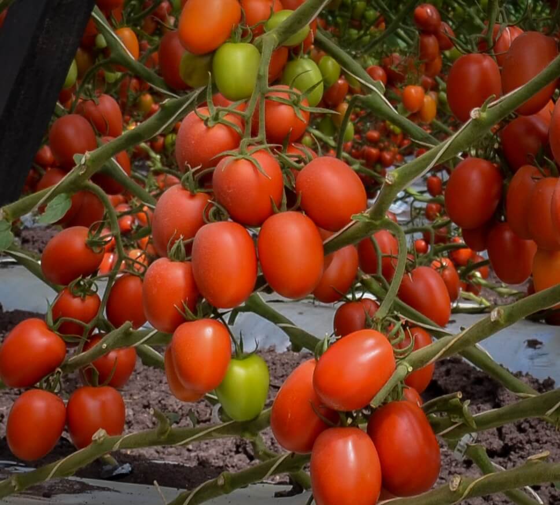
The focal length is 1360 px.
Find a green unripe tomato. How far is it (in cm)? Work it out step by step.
Location: (244, 388)
Edges: (235, 420), (254, 354)
Size in pixels = sqrt((254 - 235)^2 + (420 - 354)^2) = 69 px
Physical size: about 5.5 cm
Distance from the camera = focal length * physical size / size in pixels = 1360 * 5.5 / 69 = 108.4 cm
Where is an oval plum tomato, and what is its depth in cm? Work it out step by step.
Location: (404, 447)
Edges: (393, 401), (418, 494)
Size in pixels = sqrt((418 - 393)^2 + (494 - 401)^2) = 96 px
Physical size: about 6.6 cm
Distance from the camera = focal length * physical size / size in pixels = 1360 * 6.6 / 96 = 93.5 cm
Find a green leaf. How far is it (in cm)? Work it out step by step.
Location: (56, 208)
Edges: (41, 223), (69, 195)
Size in pixels = sqrt((69 - 41)^2 + (223 - 195)^2) = 40 px
Physical size: about 3.4 cm
Distance from the camera = focal length * physical size / size in pixels = 1360 * 3.4 / 40 = 115.6 cm
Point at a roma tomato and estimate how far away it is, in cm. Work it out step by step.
Location: (299, 411)
Edges: (295, 452), (304, 361)
Size in pixels = sqrt((304 - 295)^2 + (452 - 361)^2) = 91 px
Physical size: about 6.3 cm
Distance from the camera = focal length * physical size / size in pixels = 1360 * 6.3 / 91 = 94.2 cm
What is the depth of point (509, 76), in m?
1.082
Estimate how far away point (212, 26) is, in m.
1.044
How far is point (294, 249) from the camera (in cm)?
93.0
